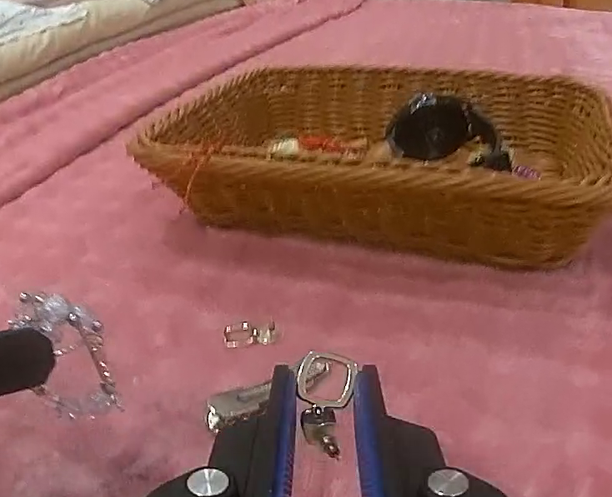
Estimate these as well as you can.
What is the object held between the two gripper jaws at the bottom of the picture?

It is a silver-coloured metal ring with a small metal piece attached, resembling a keyring or clasp.

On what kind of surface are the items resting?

A soft pink blanket or cloth

Out of point (133, 30) and point (49, 243), which one is the farther away?

Point (133, 30).

How much is the distance from point (343, 338) to the spot at pixel (433, 133) in cm? A rough figure will do. Spell it out.

Fourteen centimetres.

Would you say the spot at pixel (433, 133) lies more than 20 centimetres from where the camera is? Answer yes or no.

Yes.

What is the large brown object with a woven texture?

A wicker basket

